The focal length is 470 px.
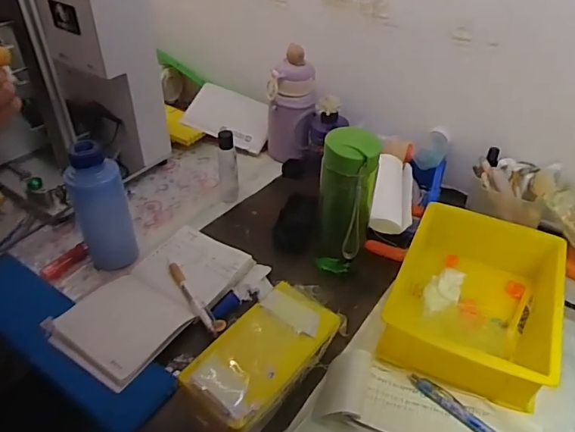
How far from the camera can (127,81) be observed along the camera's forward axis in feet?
2.445

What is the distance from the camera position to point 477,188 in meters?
0.688

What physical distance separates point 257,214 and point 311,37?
0.327m

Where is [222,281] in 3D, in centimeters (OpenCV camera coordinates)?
(-8.8, 8.8, 63.2)

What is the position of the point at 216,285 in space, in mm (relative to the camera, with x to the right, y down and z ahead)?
(-93, 91, 624)

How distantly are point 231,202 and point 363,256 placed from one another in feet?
0.810

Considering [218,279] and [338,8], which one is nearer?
[218,279]

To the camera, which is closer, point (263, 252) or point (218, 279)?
point (218, 279)

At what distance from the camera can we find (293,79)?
0.811 meters

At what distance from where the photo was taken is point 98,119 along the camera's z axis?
2.788 feet

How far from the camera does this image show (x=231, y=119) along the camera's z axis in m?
0.929

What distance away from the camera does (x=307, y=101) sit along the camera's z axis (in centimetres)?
83.4

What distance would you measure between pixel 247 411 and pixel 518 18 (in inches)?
25.23

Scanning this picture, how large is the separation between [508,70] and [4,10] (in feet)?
2.703

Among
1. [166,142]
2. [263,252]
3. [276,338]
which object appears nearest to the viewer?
[276,338]

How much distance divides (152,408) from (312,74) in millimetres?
586

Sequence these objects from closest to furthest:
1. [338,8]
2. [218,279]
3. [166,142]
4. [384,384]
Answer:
[384,384] < [218,279] < [338,8] < [166,142]

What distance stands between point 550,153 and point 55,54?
0.777 metres

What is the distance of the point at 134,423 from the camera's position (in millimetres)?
496

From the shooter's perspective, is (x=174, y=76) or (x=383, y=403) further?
(x=174, y=76)

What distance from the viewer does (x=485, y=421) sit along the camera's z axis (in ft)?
1.583

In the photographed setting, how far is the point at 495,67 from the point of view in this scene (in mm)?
716

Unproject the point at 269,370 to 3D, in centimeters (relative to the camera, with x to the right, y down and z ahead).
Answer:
(-1.6, 14.3, 43.7)
